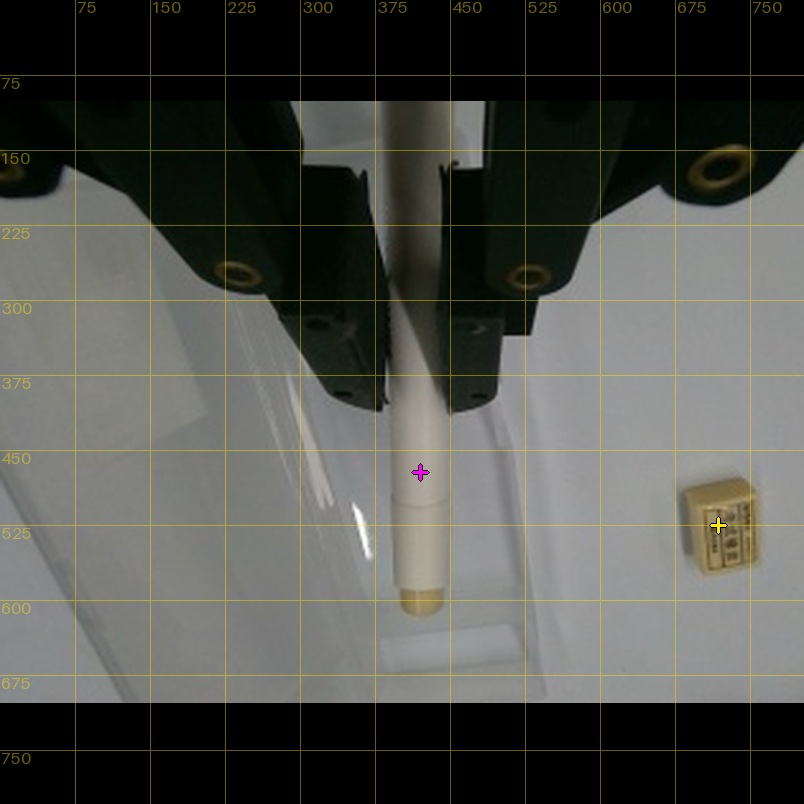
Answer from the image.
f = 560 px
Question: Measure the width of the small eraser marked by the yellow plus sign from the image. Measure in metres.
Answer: 0.024 metres

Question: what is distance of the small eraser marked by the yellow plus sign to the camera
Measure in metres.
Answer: 0.201 metres

